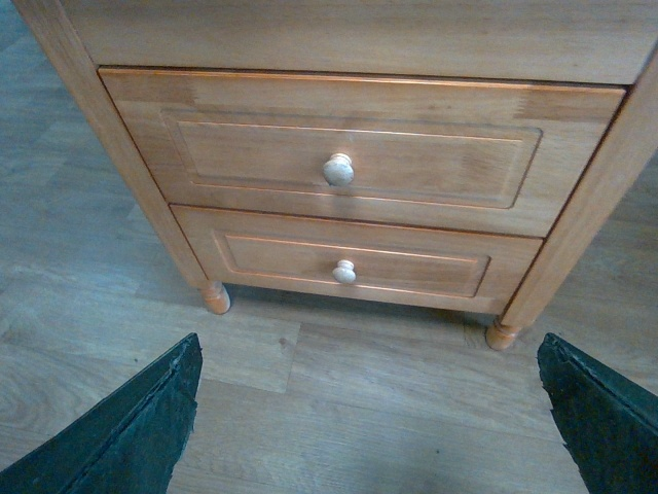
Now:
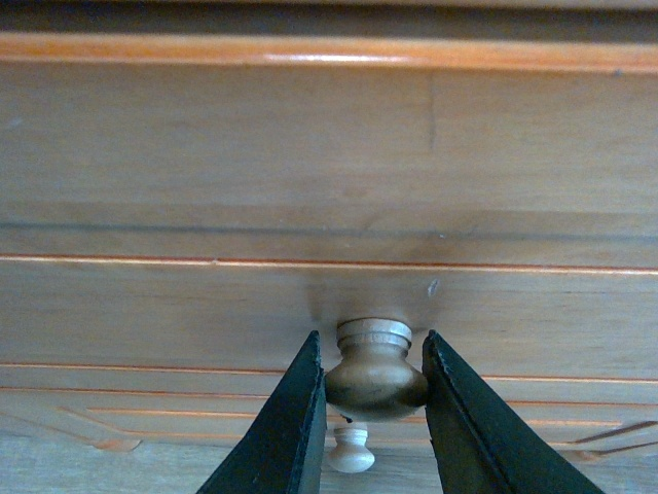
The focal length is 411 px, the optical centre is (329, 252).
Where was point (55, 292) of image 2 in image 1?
[255, 134]
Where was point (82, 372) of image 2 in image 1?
[242, 186]
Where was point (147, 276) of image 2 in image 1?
[280, 128]
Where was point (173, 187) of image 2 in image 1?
[291, 102]
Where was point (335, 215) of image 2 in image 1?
[322, 109]
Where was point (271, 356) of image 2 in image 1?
[308, 173]
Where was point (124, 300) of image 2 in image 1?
[272, 138]
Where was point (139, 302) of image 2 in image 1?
[275, 139]
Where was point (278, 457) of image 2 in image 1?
on the gripper
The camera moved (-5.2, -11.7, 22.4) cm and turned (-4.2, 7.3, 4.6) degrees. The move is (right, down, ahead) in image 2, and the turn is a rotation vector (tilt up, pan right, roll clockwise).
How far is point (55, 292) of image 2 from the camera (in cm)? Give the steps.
Match in image 1: (255, 134)
Lens distortion: small
With the camera's turn undone = (255, 134) rotated by (4.2, -7.3, -4.6) degrees = (186, 105)
Parallax in y = 105 - 292 = -187 px
Pixels from centre = 105 - 252 = -147 px
Depth = (focal length · move down - pixels from centre · move ahead) / parallax = (411 · (-11.7) - (-147) · 22.4) / (-187) = (-4808.7 - (-3292.8)) / (-187) = -1515.9 / (-187) = 8.1 cm
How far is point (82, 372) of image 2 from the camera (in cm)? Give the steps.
Match in image 1: (242, 186)
Lens distortion: small
With the camera's turn undone = (242, 186) rotated by (4.2, -7.3, -4.6) degrees = (177, 161)
Parallax in y = 161 - 372 = -211 px
Pixels from centre = 161 - 252 = -91 px
Depth = (focal length · move down - pixels from centre · move ahead) / parallax = (411 · (-11.7) - (-91) · 22.4) / (-211) = (-4808.7 - (-2038.4)) / (-211) = -2770.3 / (-211) = 13.1 cm
